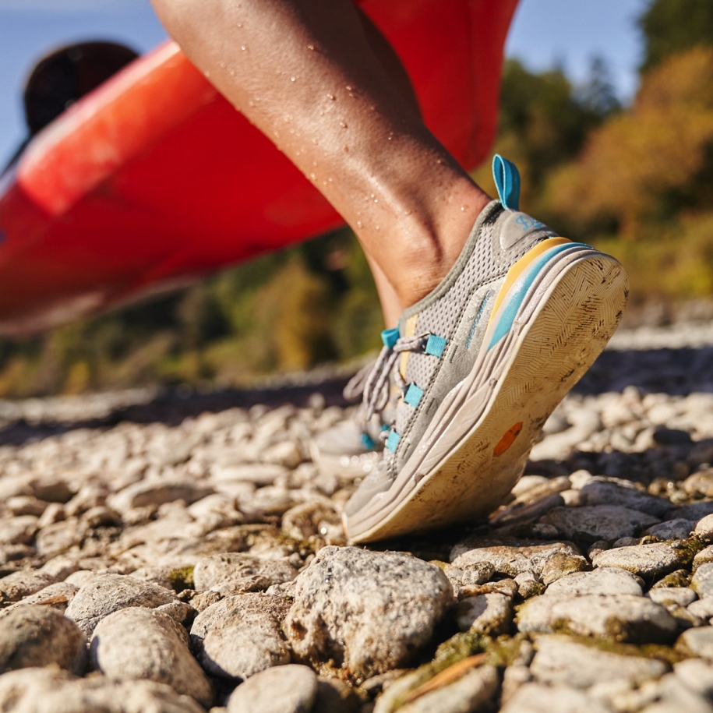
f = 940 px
The gray stone seen at (366, 608) has a depth from the camera of 21.3 inches.
The picture puts the spot at (343, 149) at a depth of 25.2 inches.
The shoe outsole seen at (513, 405) lies at roughly 24.5 inches from the camera.
The distance from the camera to the gray mesh shoe upper seen at (445, 334) comes out to 25.5 inches.
Measured from the camera, the spot at (302, 532) is 30.1 inches away.
Straight-line distance, the laced shoe seen at (484, 368) to the shoe midsole seen at (474, 388): 0.6 inches.
The distance from the gray stone seen at (366, 608) to the shoe outsole seen at (513, 405) is 6.7 inches.
The gray mesh shoe upper seen at (445, 334) and the spot at (343, 149) are 5.7 inches apart.
